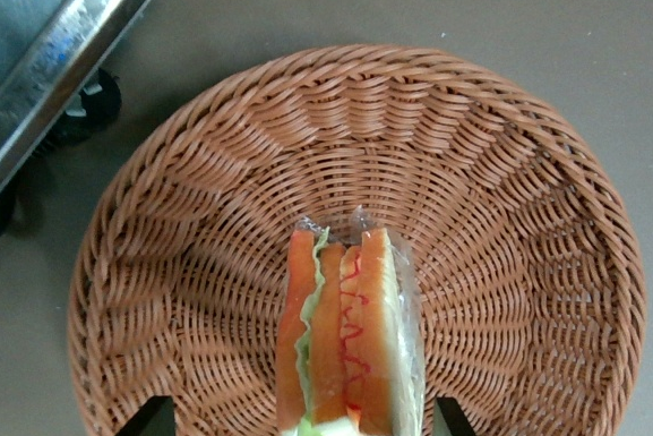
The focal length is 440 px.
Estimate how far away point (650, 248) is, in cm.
28.5
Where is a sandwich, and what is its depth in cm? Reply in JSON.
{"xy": [348, 350], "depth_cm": 16.6}
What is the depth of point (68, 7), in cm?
16.6
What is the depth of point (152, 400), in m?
0.141
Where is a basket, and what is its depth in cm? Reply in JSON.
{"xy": [518, 214], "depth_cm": 25.3}
